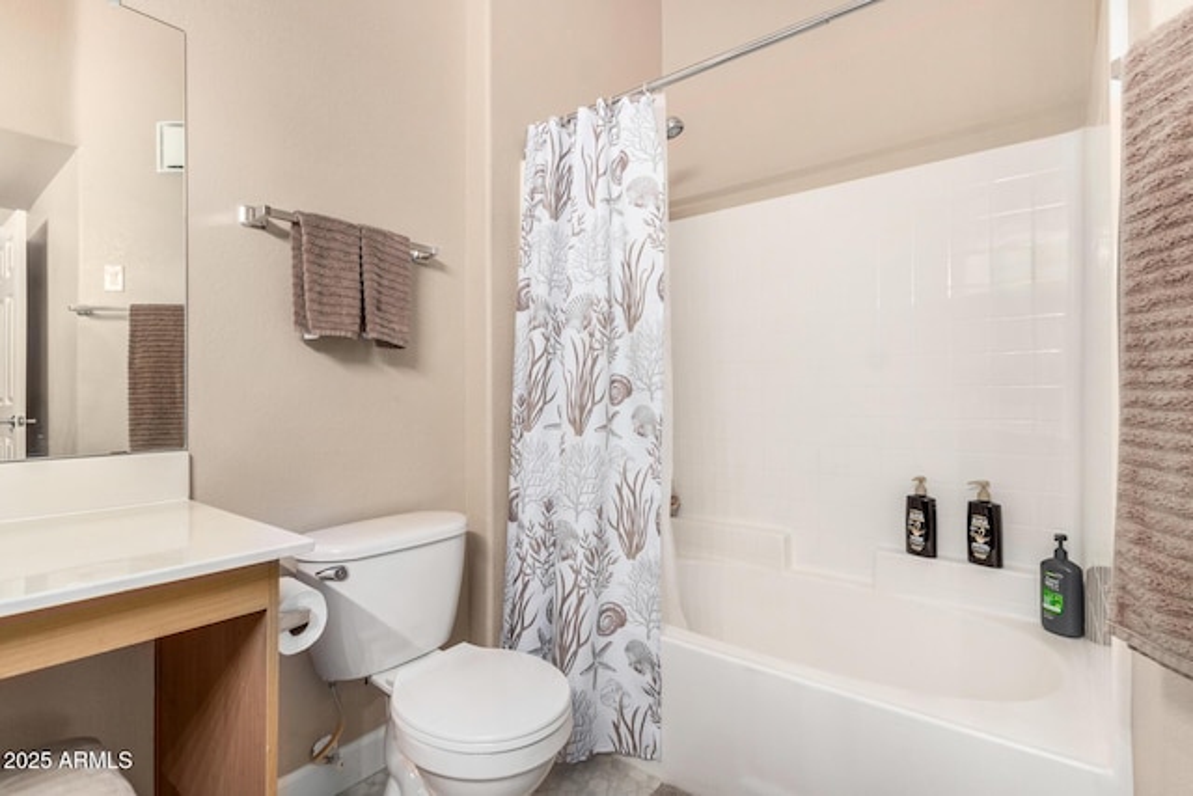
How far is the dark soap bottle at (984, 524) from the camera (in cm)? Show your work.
Edges: (983, 480), (985, 567)
Physical size ≈ 26.4 cm
Size in the image = sqrt((985 - 983)^2 + (567 - 480)^2) = 87 px
Focal length ≈ 580 px
Depth = focal length * physical size / size in the image = 580 * 26.4 / 87 = 176.0 cm
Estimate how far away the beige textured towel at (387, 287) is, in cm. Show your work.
Edges: (387, 230), (387, 346)
Physical size ≈ 32.9 cm
Size in the image = 346 - 230 = 116 px
Depth = focal length * physical size / size in the image = 580 * 32.9 / 116 = 164.5 cm
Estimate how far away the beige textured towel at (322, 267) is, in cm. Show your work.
Edges: (326, 216), (326, 337)
Physical size ≈ 31.4 cm
Size in the image = 337 - 216 = 121 px
Depth = focal length * physical size / size in the image = 580 * 31.4 / 121 = 150.5 cm
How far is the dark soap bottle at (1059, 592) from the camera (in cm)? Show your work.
Edges: (1062, 533), (1062, 636)
Physical size ≈ 27.8 cm
Size in the image = 636 - 533 = 103 px
Depth = focal length * physical size / size in the image = 580 * 27.8 / 103 = 156.5 cm
